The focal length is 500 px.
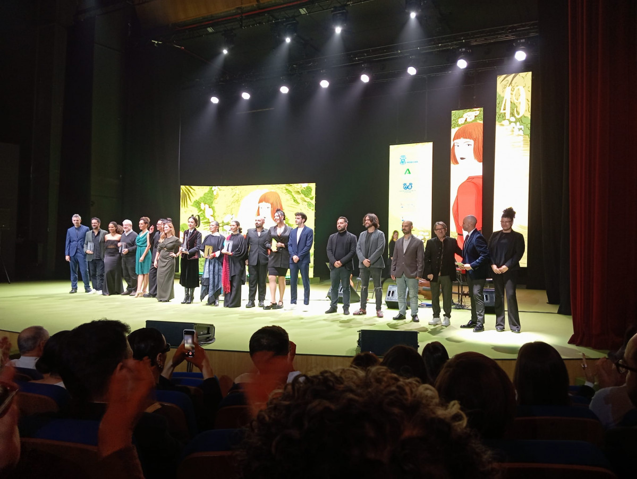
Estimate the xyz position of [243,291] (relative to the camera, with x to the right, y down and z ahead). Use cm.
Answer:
(-165, 114, 1102)

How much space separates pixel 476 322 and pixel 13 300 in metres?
7.78

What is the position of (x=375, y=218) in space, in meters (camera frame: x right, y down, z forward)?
(0.89, -0.32, 7.78)

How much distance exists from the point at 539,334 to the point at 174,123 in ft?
34.2

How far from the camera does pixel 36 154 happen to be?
12383 millimetres

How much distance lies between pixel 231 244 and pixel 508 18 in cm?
745

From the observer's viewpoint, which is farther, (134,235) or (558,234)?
(134,235)

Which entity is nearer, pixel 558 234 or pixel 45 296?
pixel 558 234

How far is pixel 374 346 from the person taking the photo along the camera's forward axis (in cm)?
471

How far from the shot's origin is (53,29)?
12312mm

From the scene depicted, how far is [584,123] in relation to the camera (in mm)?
5488

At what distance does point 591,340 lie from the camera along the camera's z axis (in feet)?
18.1

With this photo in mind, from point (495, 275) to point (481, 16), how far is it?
260 inches

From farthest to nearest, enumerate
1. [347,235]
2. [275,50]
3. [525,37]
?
1. [275,50]
2. [525,37]
3. [347,235]

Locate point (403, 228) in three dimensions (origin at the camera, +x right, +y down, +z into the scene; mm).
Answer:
(1236, -162, 7289)

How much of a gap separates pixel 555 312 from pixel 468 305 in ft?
4.76

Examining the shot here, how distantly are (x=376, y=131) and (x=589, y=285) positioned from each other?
7737 millimetres

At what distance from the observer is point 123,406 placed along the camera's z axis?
1.27 meters

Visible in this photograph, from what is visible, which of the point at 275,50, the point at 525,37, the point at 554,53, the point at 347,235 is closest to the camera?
the point at 554,53

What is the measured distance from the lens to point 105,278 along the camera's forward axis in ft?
32.5

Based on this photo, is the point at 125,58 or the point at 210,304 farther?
the point at 125,58

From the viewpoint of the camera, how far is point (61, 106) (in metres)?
12.6

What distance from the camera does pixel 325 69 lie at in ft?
38.7
